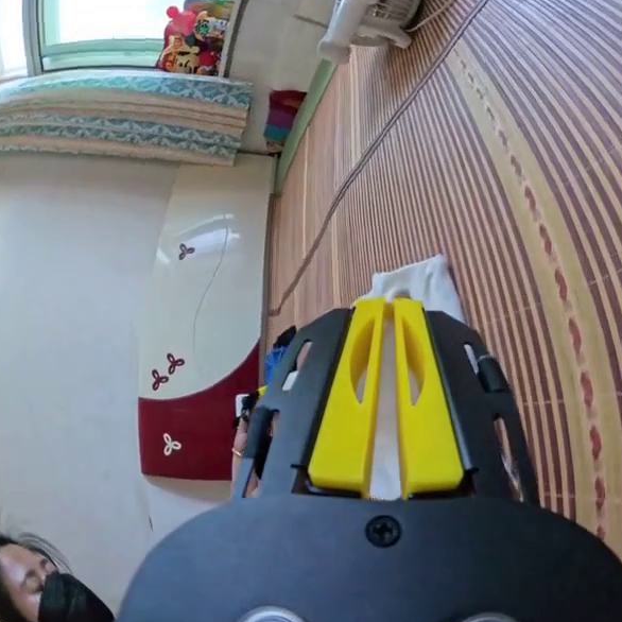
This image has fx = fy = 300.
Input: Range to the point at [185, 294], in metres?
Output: 1.717 metres
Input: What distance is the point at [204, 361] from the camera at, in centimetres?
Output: 159.0 centimetres
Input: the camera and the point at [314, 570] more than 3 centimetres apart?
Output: yep
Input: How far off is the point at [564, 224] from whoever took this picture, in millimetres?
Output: 193 millimetres
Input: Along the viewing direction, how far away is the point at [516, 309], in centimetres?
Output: 24.7 centimetres
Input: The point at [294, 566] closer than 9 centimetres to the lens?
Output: yep
